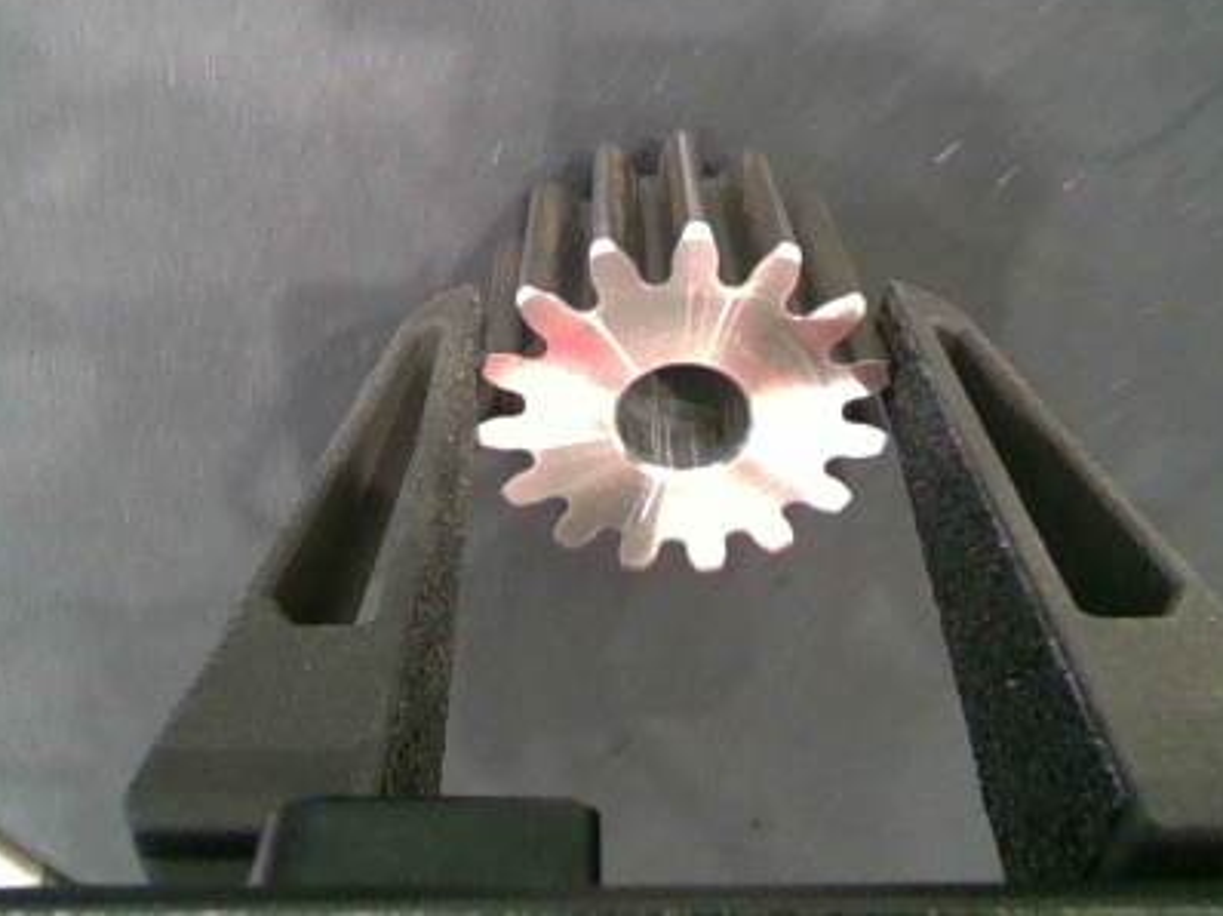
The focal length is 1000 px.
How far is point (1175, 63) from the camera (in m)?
0.13
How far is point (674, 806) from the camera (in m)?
0.19
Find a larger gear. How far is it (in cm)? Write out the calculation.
Pixel: (683, 388)
Edge pixels: (567, 503), (801, 251)
Size in the image = √((801 - 567)² + (503 - 251)²) = 344 px
True size ≈ 4.1 cm
Distance = focal length × true size / size in the image = 1000 × 4.1 / 344 = 11.9 cm
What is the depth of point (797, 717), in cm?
18.0
